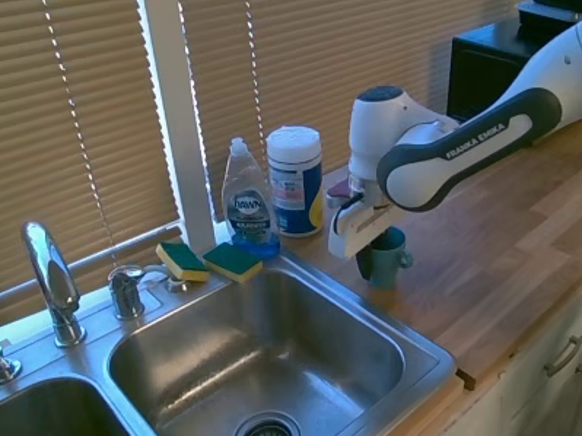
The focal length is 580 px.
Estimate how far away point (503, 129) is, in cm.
71.7
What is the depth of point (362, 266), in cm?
101.8
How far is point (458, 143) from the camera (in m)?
0.740
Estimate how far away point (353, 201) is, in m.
0.908
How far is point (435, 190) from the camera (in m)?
0.774
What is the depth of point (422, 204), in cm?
78.9
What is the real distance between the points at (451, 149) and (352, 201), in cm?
21.5
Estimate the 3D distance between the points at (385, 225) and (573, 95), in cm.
39.5
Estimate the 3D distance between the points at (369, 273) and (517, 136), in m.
0.408
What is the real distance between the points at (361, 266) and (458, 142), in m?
0.358
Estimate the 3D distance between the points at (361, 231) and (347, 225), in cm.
4.2
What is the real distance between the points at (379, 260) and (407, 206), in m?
0.264
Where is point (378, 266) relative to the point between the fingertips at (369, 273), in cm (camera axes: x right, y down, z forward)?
1.6, -1.4, -0.4
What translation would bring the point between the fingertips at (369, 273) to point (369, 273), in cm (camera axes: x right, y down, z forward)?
-0.1, -0.3, -2.7
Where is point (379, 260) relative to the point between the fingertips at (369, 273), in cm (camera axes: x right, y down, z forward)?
1.8, -2.5, -1.3
